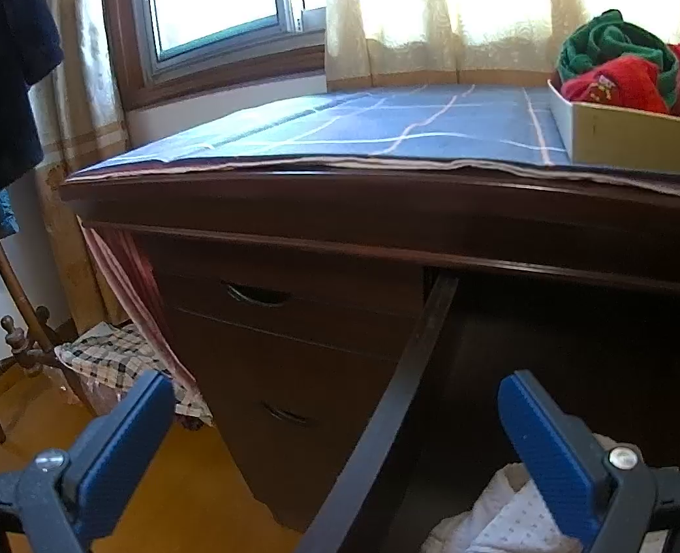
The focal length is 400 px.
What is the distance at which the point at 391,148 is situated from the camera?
213 millimetres

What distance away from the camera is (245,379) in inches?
16.96

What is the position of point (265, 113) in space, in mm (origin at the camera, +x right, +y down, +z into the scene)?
(-98, -212, 485)

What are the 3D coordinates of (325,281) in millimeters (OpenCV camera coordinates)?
(-11, 3, 300)

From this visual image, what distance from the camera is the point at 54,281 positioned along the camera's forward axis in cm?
124.4

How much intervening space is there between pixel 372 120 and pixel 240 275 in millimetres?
176

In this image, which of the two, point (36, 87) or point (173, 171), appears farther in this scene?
point (36, 87)

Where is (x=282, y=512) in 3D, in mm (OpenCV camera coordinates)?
(-105, 441, 647)

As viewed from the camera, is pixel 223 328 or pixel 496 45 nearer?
pixel 223 328

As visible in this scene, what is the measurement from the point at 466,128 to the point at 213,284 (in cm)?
26.2

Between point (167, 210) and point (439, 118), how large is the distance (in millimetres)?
225

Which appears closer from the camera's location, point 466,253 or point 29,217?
point 466,253

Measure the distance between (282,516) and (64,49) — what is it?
1405 millimetres

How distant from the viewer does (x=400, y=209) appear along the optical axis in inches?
7.84

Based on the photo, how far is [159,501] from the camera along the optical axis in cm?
76.0

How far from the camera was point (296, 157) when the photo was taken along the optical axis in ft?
0.720

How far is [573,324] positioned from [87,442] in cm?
33.5

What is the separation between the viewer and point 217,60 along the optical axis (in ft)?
3.060

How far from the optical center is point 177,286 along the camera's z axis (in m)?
0.400

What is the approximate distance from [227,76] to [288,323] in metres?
0.805

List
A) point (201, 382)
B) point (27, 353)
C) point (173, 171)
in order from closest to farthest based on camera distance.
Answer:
point (173, 171) < point (201, 382) < point (27, 353)

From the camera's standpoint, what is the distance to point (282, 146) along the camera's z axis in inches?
9.93

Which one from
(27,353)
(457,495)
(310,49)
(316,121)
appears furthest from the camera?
(27,353)
